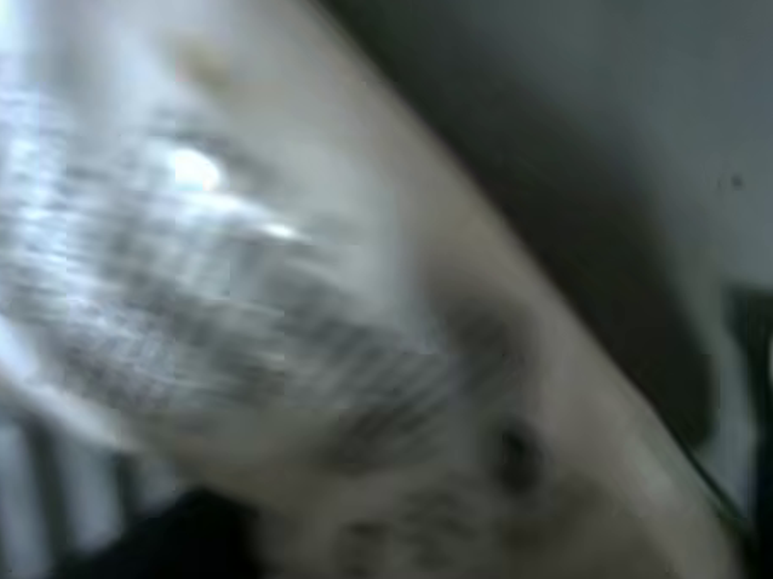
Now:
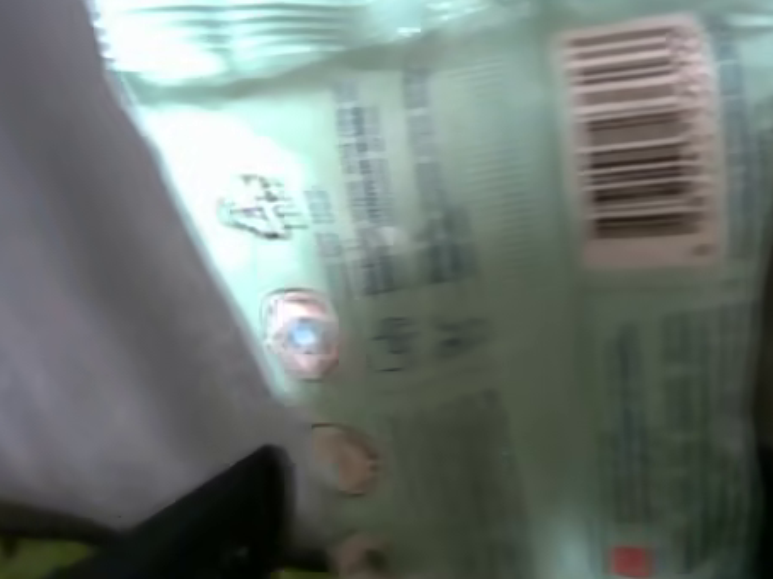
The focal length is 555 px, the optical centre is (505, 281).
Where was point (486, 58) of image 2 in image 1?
out of view
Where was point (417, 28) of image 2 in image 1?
out of view
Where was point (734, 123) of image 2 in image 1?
out of view
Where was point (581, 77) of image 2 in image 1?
out of view
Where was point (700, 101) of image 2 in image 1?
out of view
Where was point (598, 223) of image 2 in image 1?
out of view
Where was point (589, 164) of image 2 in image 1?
out of view
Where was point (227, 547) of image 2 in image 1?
on the gripper
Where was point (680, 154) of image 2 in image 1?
out of view
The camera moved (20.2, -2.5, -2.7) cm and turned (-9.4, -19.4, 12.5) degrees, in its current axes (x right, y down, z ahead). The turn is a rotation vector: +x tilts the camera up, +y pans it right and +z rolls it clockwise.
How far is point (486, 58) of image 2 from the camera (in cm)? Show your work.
Match in image 1: out of view, so can't triangulate
Estimated depth: about 7.4 cm
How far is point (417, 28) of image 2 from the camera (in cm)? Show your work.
Match in image 1: out of view, so can't triangulate
Estimated depth: about 7.6 cm
